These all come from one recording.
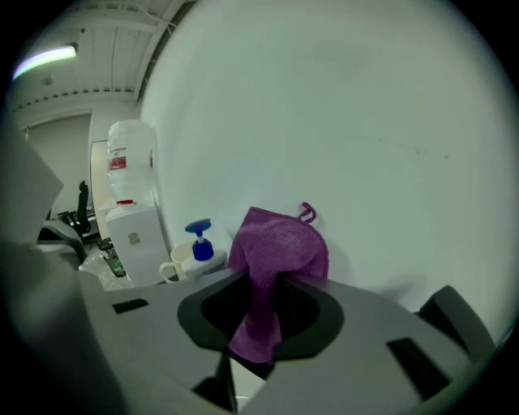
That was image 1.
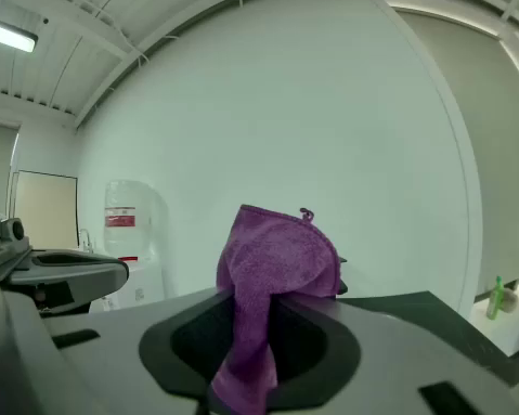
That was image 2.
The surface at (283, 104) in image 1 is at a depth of 0.101 m.
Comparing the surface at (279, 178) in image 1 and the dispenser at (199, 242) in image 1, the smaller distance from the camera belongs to the surface at (279, 178) in image 1.
